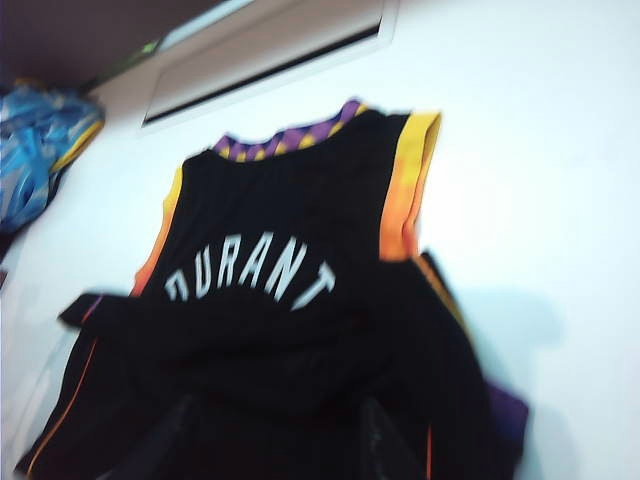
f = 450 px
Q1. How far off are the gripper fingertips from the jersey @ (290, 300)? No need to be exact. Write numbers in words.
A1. twenty-three centimetres

